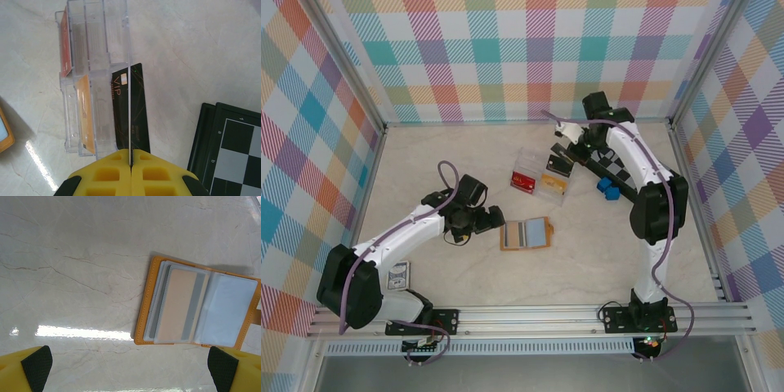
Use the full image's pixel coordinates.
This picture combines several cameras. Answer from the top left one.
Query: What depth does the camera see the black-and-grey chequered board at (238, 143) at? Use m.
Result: About 0.215 m.
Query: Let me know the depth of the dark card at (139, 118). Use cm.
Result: About 14.0 cm.
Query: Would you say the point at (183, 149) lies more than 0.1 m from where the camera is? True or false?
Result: True.
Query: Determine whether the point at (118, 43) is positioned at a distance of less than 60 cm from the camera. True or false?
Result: True.
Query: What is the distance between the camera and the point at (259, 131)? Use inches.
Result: About 8.5 in.
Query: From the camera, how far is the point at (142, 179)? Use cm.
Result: About 6.1 cm.
